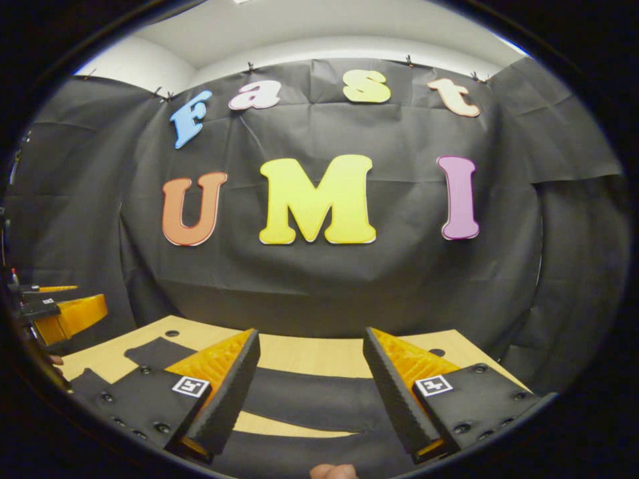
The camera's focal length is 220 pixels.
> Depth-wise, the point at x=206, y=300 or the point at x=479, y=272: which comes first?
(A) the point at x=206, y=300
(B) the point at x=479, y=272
(B) the point at x=479, y=272
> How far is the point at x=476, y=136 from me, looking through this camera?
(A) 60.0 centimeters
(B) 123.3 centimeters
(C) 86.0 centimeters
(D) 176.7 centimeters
(A) 60.0 centimeters
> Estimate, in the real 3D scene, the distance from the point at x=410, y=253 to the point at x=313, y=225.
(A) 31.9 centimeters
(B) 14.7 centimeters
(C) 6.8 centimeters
(A) 31.9 centimeters
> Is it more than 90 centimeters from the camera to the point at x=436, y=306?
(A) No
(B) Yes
(A) No
